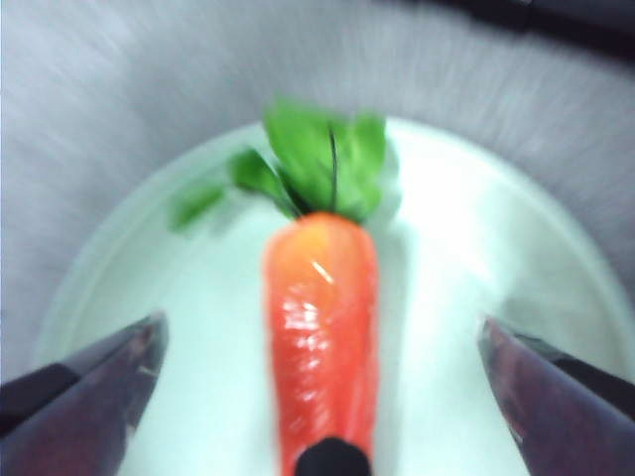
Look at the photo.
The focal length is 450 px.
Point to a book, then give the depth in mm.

not in frame

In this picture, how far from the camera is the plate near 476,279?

169 millimeters

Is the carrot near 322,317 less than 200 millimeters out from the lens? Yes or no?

yes

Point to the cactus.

cactus not visible

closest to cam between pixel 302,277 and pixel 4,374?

pixel 302,277

